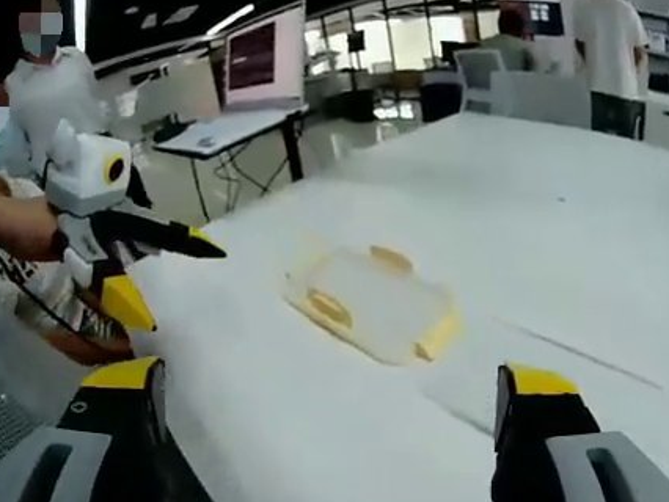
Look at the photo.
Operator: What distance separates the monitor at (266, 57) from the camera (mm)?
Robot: It's 684 mm away.
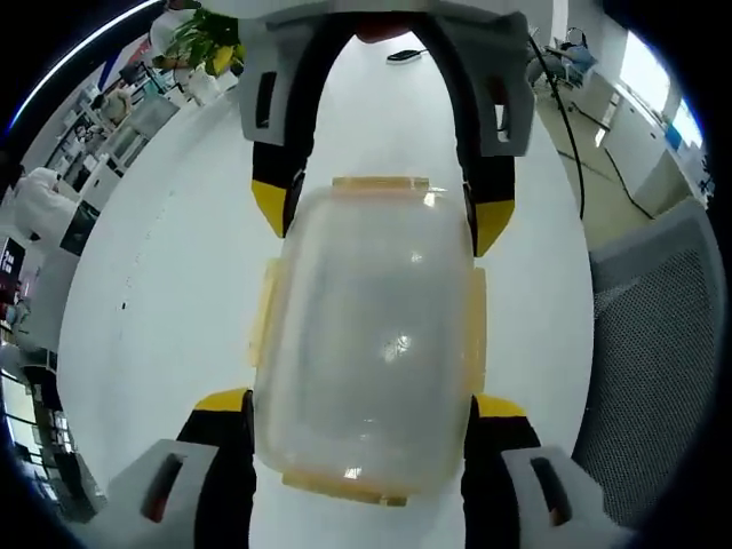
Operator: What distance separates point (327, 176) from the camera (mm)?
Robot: It's 248 mm away.
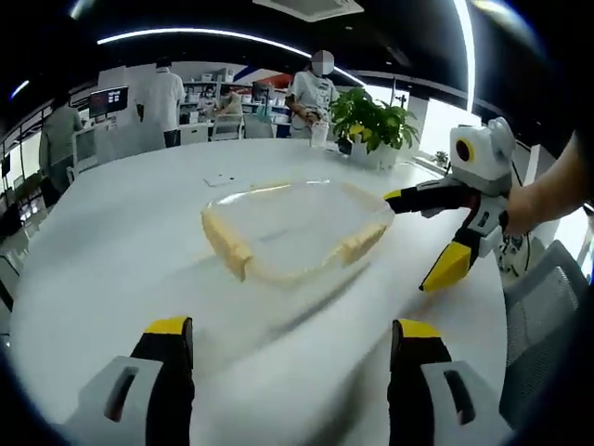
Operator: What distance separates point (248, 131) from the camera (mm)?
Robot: It's 2224 mm away.
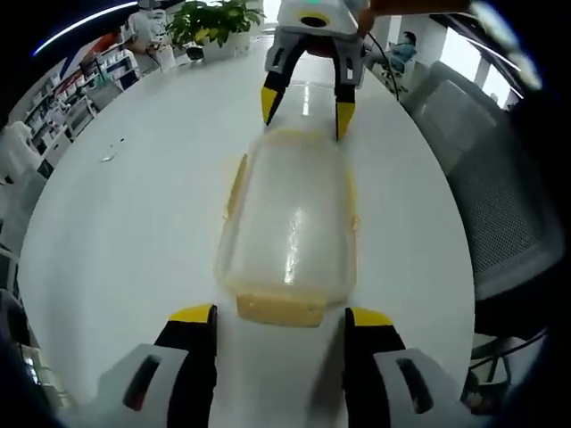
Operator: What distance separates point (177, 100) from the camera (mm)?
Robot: It's 320 mm away.
